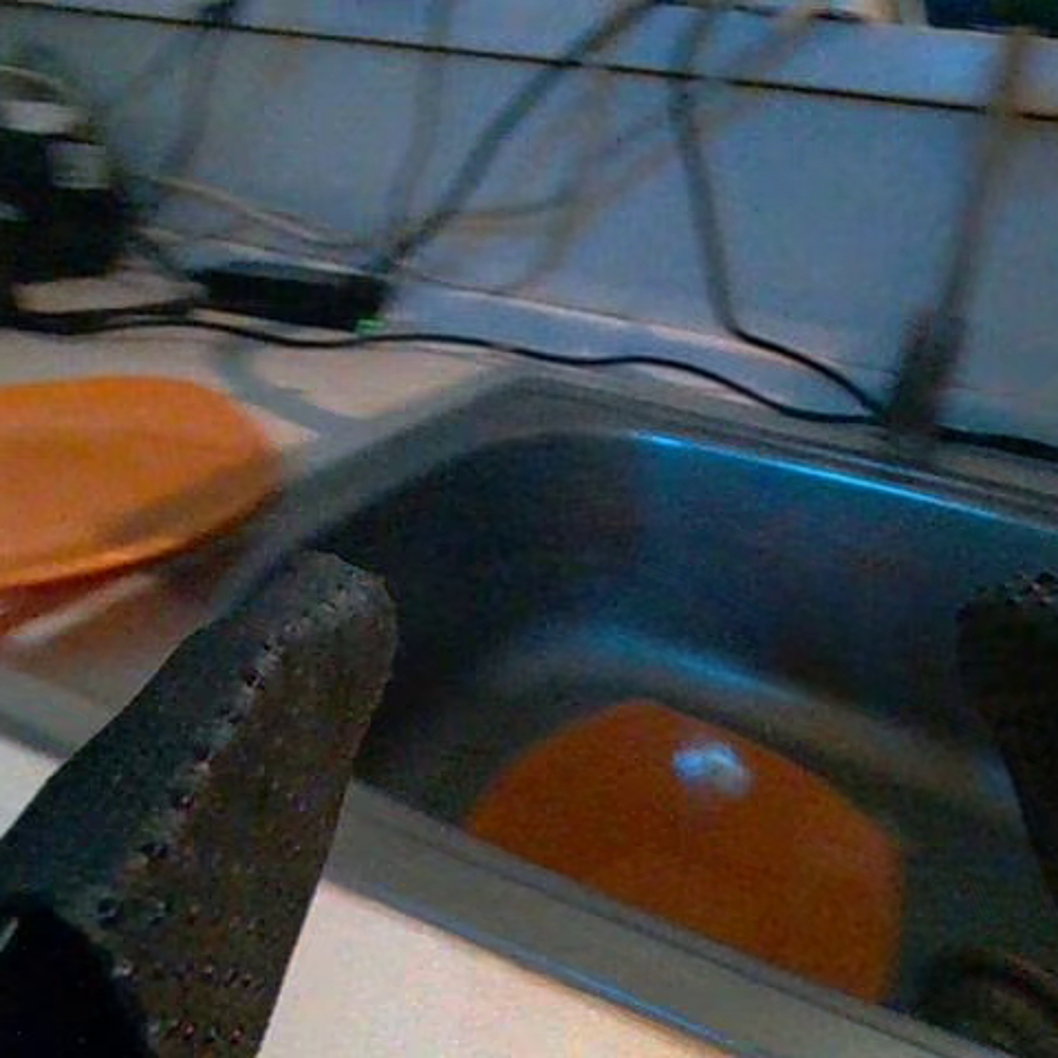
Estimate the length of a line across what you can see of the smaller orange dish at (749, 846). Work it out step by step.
Physical size ≈ 19.0 cm
Endpoints: (525, 753), (899, 909)
Size in pixels = √((899 − 525)² + (909 − 753)²) = 405 px
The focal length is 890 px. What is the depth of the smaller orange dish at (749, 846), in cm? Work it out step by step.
Depth = focal length × physical size / size in pixels = 890 × 19.0 / 405 = 41.8 cm
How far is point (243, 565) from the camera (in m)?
0.362
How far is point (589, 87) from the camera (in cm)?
57.0
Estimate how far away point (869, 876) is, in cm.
41.0
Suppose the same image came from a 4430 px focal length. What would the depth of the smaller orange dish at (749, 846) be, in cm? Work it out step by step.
Depth = focal length × physical size / size in pixels = 4430 × 19.0 / 405 = 207.8 cm
